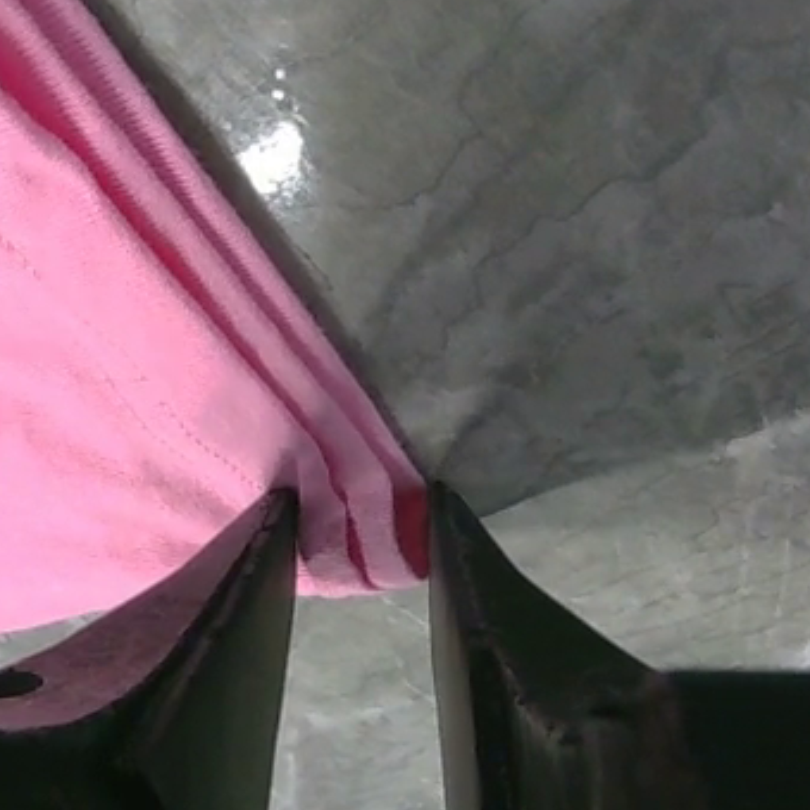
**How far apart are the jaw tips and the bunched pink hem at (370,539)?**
0.005 m

